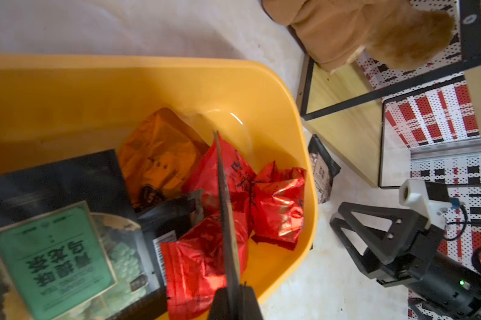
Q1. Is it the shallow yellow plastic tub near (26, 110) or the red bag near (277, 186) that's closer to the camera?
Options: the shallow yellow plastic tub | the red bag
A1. the shallow yellow plastic tub

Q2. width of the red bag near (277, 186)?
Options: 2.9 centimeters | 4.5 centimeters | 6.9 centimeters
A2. 4.5 centimeters

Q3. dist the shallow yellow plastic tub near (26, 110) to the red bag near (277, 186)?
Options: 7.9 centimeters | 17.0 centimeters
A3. 17.0 centimeters

